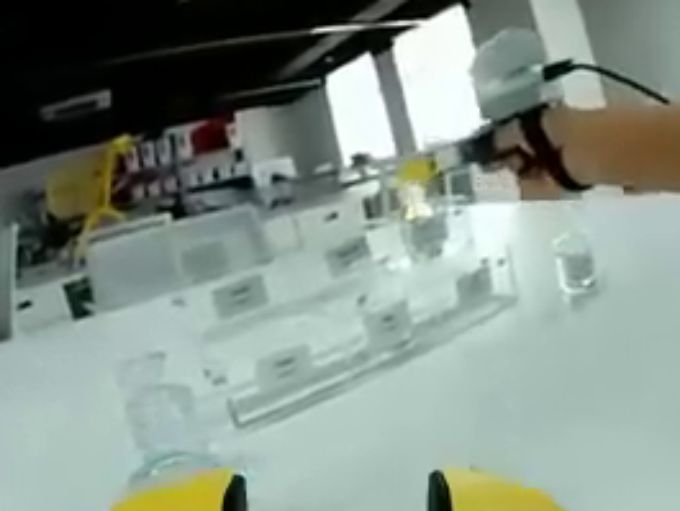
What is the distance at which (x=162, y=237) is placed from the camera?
1.267 metres

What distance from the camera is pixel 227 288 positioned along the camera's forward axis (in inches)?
18.93

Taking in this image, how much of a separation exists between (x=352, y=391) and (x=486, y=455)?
0.561 feet

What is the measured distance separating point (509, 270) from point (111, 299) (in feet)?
3.112

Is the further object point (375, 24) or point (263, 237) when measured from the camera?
point (375, 24)

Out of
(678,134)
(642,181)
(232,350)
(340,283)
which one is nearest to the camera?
(678,134)

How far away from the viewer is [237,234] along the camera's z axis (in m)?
1.348

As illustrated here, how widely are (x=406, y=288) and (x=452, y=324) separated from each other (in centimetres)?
6.2

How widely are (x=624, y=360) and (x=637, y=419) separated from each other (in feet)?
0.289

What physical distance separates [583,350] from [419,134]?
5235 millimetres

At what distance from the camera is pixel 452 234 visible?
60.7cm

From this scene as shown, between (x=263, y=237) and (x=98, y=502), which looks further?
(x=263, y=237)

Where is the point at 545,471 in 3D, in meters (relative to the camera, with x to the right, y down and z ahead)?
(0.116, 0.124, 0.276)

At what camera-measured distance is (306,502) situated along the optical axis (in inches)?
12.18

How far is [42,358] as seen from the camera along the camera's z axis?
0.823 metres

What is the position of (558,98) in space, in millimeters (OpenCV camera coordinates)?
(199, -139, 450)

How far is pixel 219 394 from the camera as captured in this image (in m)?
0.429

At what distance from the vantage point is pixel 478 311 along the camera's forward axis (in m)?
0.556

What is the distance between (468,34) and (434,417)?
17.819 feet

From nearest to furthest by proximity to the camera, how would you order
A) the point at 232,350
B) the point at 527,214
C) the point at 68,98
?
the point at 232,350
the point at 527,214
the point at 68,98

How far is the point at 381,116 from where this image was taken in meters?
5.528

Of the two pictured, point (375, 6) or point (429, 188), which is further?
point (375, 6)

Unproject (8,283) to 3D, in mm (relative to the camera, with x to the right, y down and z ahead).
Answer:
(-1009, 105, 1441)
